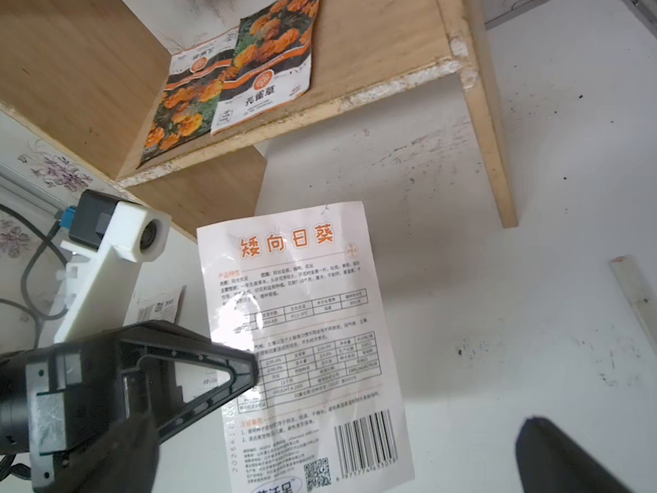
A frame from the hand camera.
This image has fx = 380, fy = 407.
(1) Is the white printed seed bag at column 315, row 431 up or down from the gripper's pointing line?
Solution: Down.
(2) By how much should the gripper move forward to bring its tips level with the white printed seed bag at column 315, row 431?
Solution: 0.088 m.
